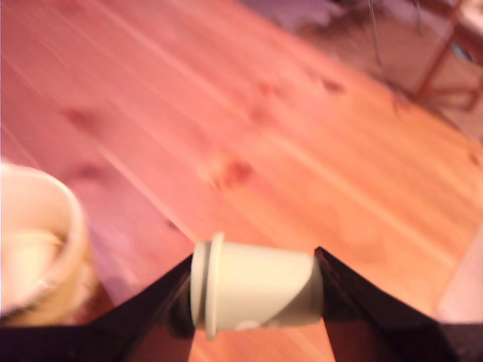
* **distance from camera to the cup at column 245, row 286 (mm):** 110
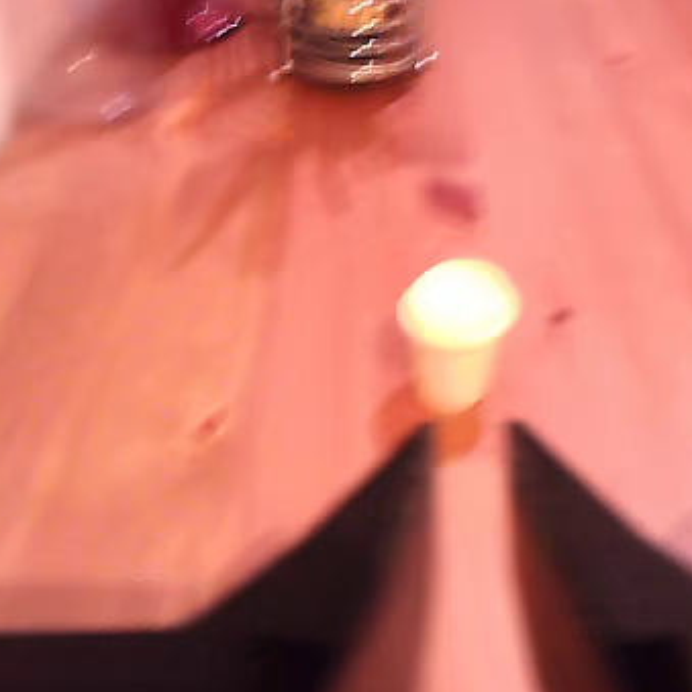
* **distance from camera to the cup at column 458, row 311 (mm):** 299
